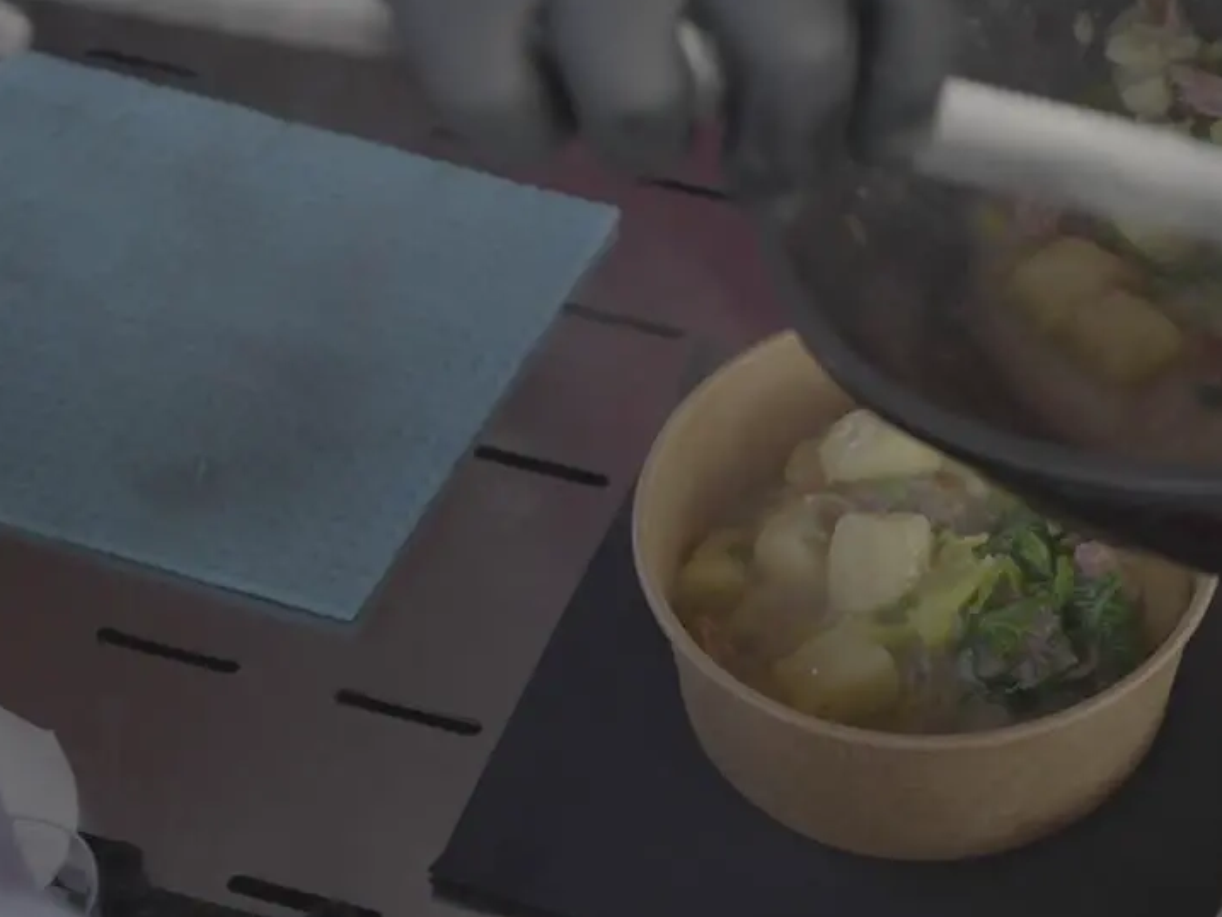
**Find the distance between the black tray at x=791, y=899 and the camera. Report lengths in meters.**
0.884 meters

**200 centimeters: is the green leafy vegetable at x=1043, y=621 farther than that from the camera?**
no

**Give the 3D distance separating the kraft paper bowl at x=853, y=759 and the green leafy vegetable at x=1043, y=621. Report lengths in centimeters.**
6.5 centimeters

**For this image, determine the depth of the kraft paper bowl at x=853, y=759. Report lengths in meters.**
0.848 meters

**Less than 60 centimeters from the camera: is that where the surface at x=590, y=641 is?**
no

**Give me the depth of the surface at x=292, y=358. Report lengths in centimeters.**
98.4 centimeters

